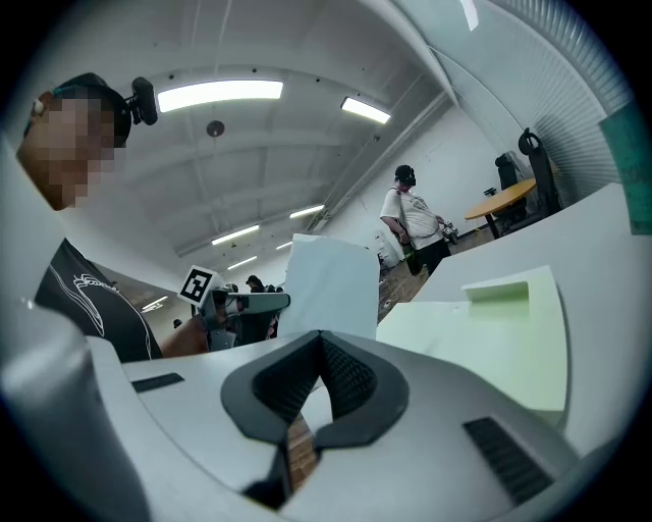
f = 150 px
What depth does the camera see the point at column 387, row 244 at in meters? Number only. 4.82
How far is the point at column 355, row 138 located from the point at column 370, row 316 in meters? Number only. 4.81
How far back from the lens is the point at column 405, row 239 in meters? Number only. 1.37
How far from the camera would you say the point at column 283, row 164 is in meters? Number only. 3.44
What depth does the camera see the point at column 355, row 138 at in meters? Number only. 3.56
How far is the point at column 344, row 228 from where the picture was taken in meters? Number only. 6.24
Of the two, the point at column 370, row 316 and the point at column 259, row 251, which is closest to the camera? point at column 370, row 316
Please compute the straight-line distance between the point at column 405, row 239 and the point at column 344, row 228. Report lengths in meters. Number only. 4.98
